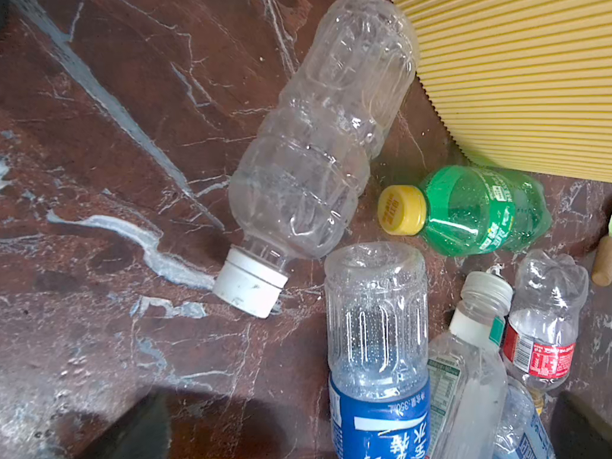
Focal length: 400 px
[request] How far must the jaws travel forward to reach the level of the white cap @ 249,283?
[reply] 3.4 in.
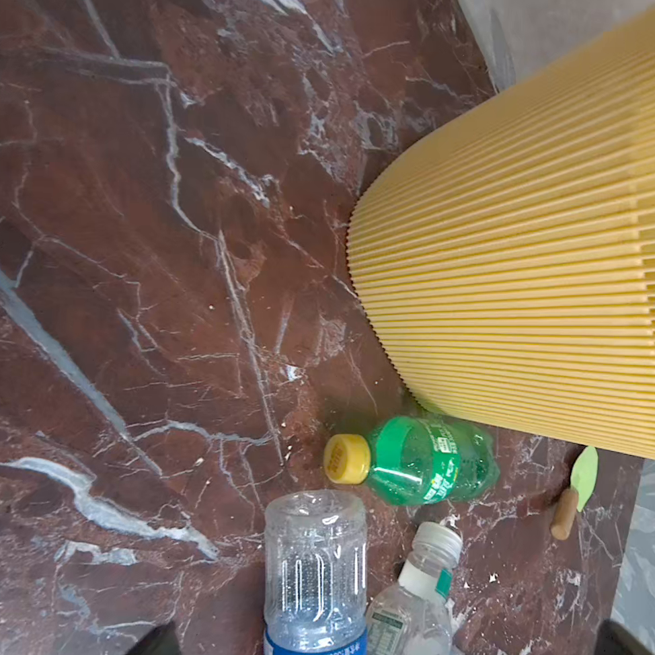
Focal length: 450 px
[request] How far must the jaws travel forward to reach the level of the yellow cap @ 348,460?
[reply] 7.0 in.
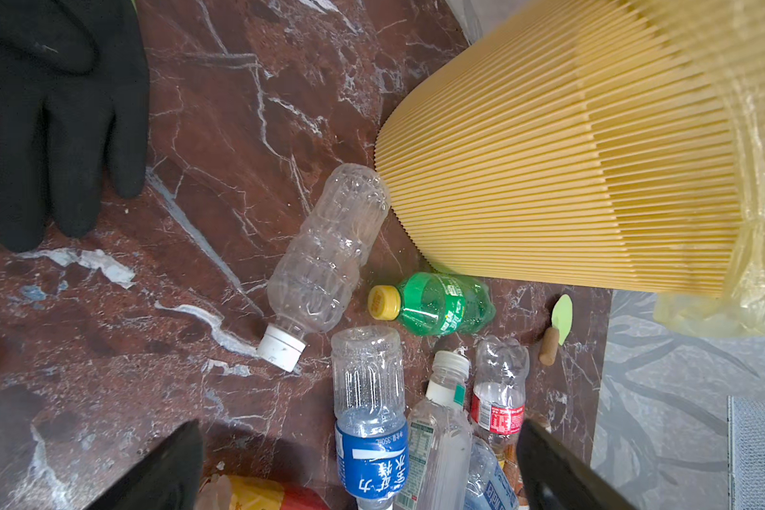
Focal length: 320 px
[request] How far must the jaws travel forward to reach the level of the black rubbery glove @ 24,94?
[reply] 5.3 in.
